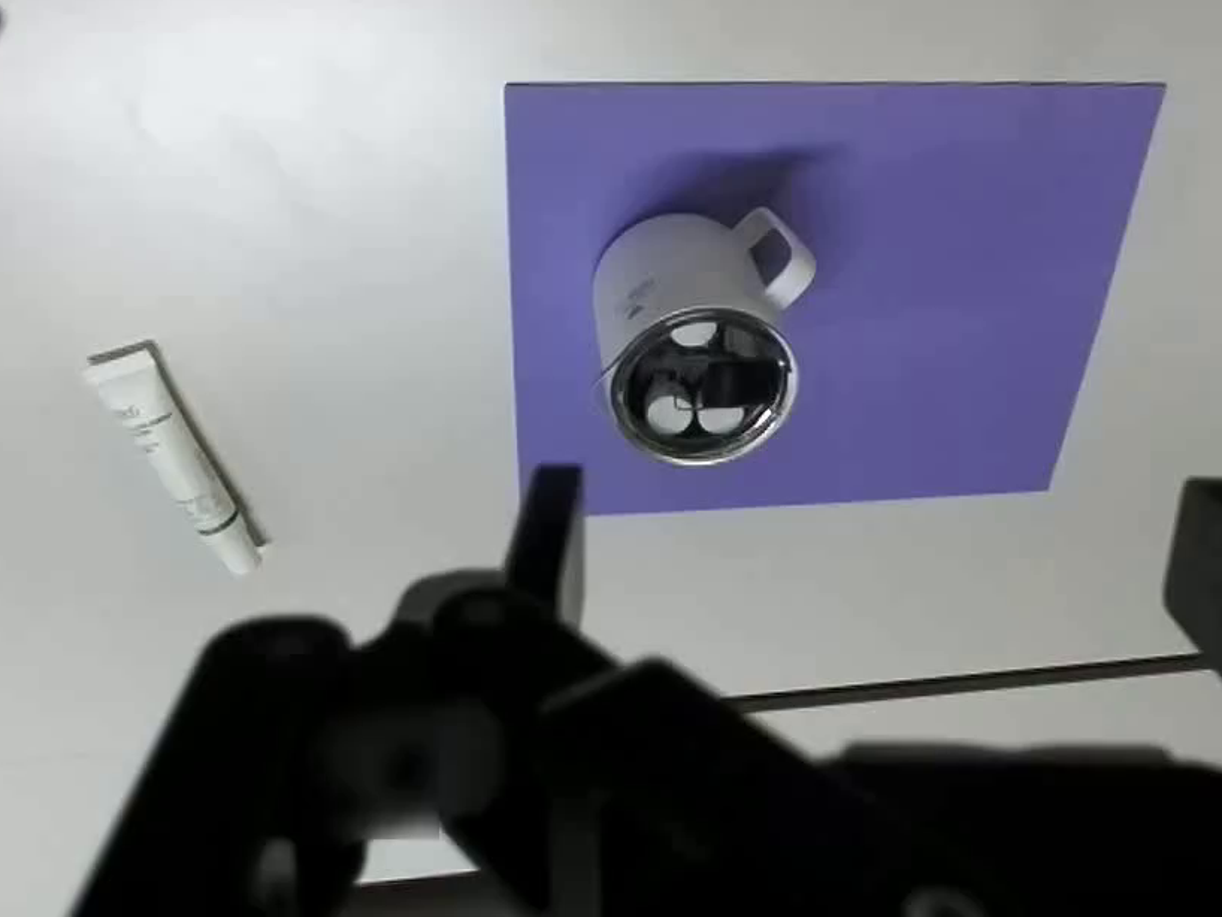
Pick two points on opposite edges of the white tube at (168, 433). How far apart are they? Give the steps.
Actual size ≈ 13.9 cm
Endpoints: (111, 356), (259, 557)
Size in the image = √((259 − 111)² + (557 − 356)²) = 250 px
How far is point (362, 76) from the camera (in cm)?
48.7
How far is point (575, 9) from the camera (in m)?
0.484
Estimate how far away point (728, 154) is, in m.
0.531
